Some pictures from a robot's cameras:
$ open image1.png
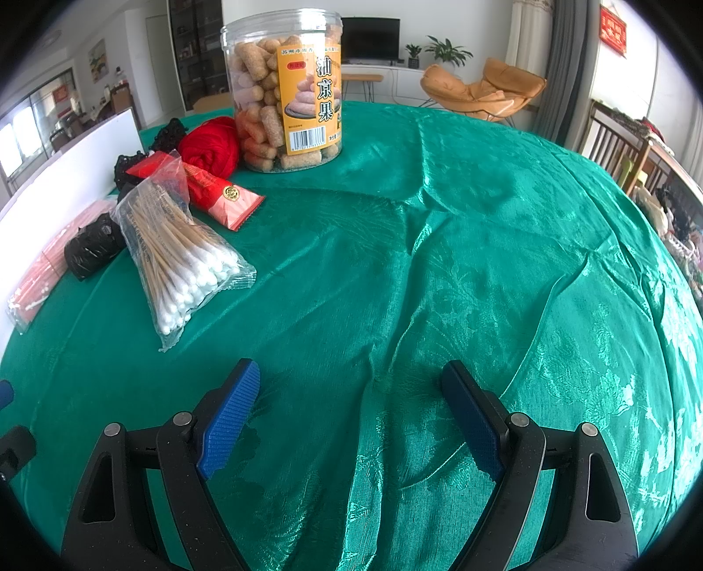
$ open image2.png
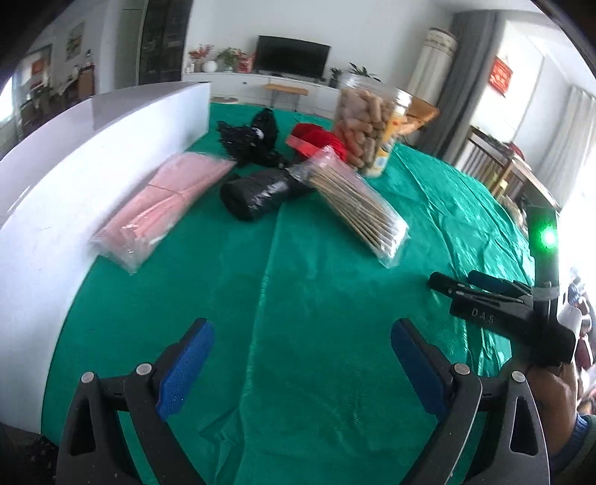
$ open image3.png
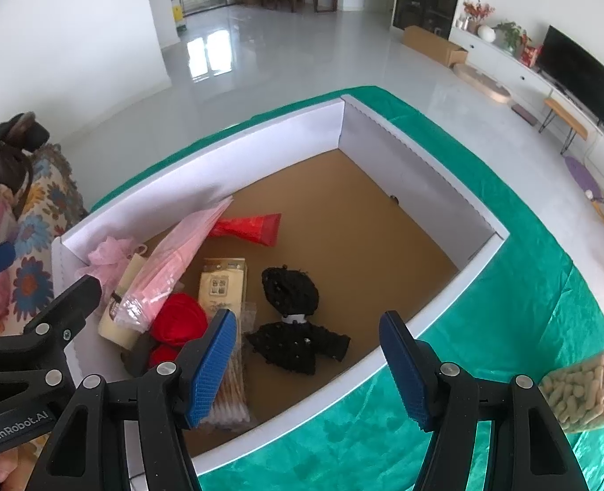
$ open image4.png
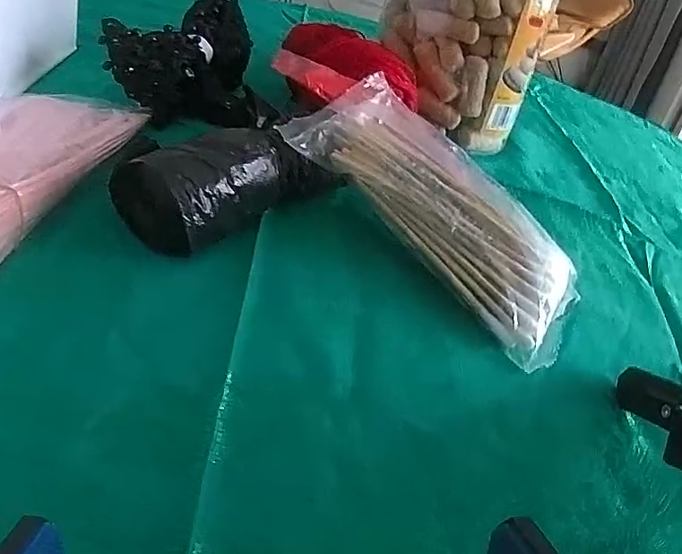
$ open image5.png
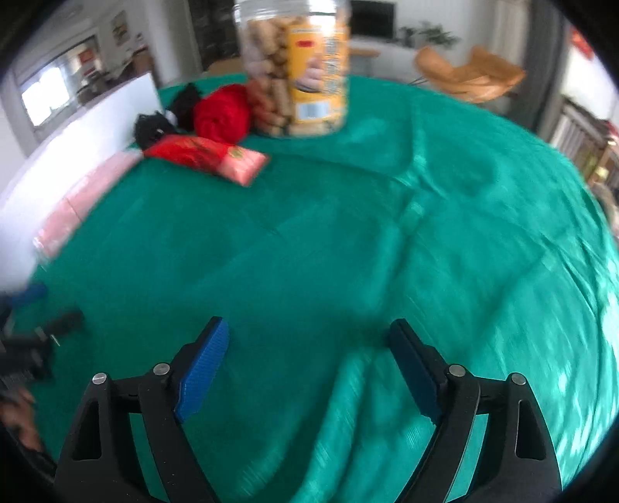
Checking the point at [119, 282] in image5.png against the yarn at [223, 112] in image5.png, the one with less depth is the point at [119, 282] in image5.png.
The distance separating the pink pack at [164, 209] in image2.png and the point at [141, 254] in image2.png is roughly 45 millimeters.
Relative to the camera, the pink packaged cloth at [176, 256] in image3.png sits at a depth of 276 millimeters.
